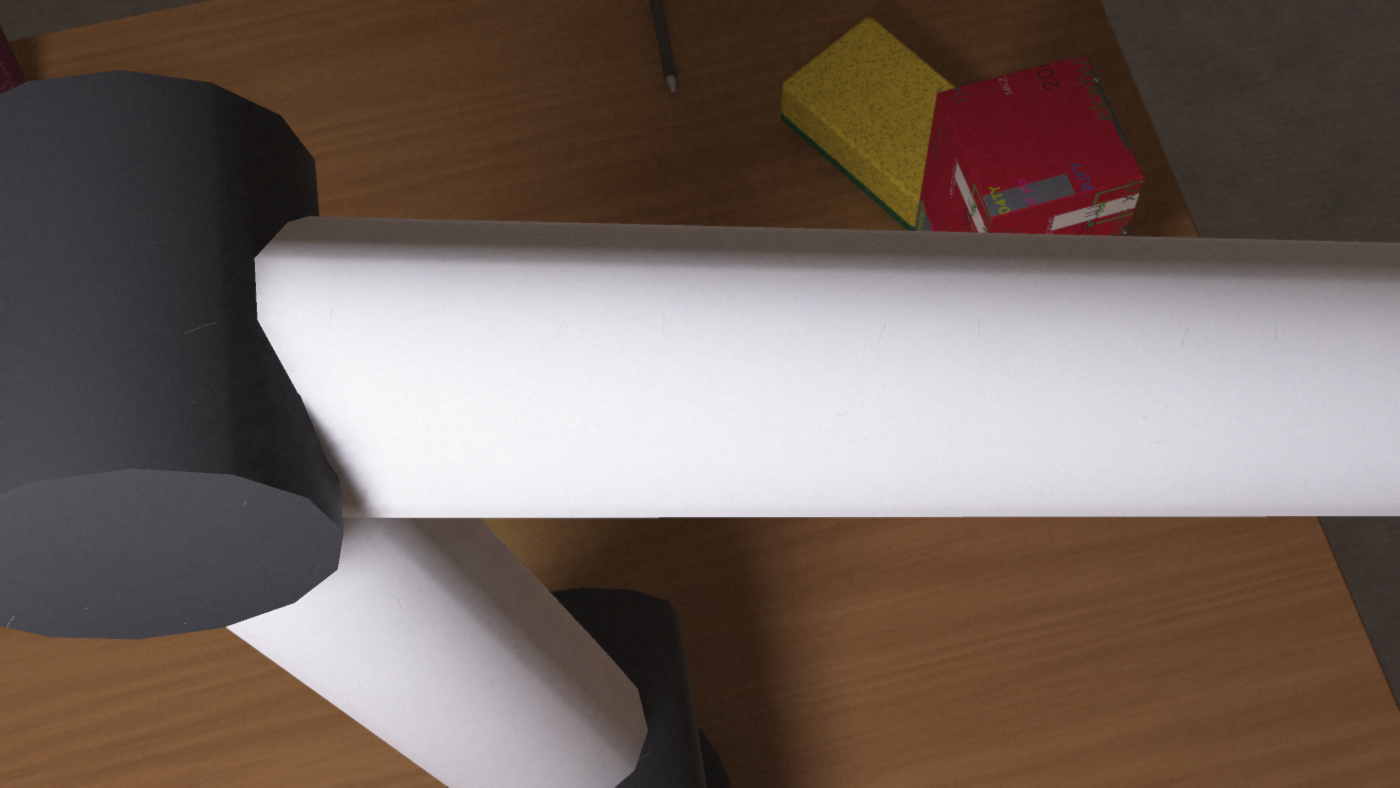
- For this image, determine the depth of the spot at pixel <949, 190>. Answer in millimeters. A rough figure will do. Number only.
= 1028
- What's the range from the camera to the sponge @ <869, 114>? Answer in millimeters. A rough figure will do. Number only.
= 1185
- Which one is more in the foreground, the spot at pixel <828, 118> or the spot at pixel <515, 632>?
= spot at pixel <515, 632>
